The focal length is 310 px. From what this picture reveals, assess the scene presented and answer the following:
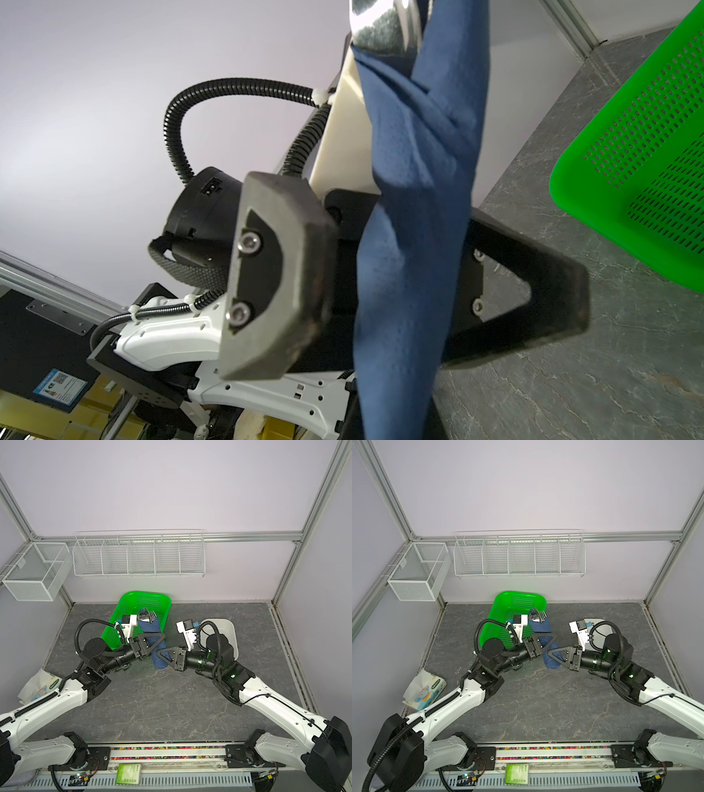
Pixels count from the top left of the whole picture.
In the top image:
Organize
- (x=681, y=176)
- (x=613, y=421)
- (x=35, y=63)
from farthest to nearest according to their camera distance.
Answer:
(x=35, y=63)
(x=681, y=176)
(x=613, y=421)

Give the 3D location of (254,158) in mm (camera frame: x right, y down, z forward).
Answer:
(-184, -110, 632)

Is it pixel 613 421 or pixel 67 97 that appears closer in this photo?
pixel 613 421

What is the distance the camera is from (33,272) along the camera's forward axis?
0.652 metres

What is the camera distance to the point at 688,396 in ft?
0.775

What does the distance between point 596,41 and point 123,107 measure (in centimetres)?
95.2

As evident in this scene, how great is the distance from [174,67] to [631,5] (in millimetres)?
837

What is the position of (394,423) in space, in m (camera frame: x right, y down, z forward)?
(0.009, 0.039, 0.063)

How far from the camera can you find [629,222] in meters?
0.352

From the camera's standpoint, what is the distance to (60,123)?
60.7 centimetres

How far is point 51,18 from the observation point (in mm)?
575

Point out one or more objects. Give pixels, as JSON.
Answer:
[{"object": "spoon bowl", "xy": [383, 7]}]

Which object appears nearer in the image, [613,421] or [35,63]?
[613,421]

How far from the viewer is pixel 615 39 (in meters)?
0.581

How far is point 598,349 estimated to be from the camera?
317 mm

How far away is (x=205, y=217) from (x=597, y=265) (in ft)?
1.445

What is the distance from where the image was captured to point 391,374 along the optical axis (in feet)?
0.213

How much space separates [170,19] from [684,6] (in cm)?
86.5
